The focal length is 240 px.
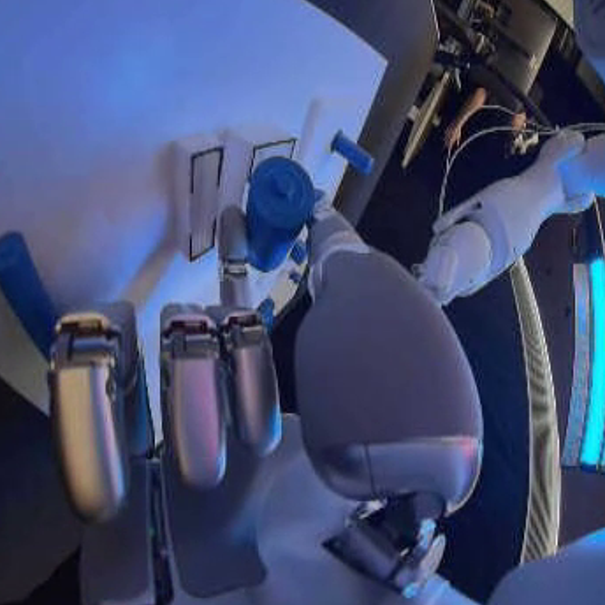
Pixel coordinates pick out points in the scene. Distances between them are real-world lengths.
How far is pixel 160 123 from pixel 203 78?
0.025 m

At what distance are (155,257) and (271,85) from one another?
10.5cm

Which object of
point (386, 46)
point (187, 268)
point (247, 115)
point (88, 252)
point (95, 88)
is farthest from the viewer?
point (386, 46)

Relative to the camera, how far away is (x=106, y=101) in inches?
2.03

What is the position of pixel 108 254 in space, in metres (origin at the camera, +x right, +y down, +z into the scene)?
(-0.090, -0.017, 0.086)

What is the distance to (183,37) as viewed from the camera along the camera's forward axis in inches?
2.38

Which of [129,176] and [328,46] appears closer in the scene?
[129,176]

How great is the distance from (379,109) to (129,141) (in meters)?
0.346

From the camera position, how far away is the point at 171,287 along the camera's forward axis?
143mm

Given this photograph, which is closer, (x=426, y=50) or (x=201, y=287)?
(x=201, y=287)

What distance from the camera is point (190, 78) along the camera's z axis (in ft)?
0.244

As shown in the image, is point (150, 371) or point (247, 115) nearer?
point (247, 115)

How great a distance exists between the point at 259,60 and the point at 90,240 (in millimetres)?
109

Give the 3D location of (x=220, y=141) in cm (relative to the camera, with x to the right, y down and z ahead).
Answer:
(-3.9, -6.3, 10.0)

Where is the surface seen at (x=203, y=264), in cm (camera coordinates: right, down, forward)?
(-7.1, -2.1, 16.1)

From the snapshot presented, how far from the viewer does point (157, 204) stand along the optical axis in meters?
0.099

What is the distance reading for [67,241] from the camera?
0.065m

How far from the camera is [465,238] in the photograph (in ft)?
1.018

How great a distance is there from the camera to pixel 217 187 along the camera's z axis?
11.1 centimetres

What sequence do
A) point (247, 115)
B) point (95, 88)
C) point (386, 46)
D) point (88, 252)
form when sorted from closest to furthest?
point (95, 88)
point (88, 252)
point (247, 115)
point (386, 46)

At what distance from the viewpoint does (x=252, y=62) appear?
0.094 metres

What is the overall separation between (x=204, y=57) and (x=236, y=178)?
0.177 feet

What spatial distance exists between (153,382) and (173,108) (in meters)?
0.180
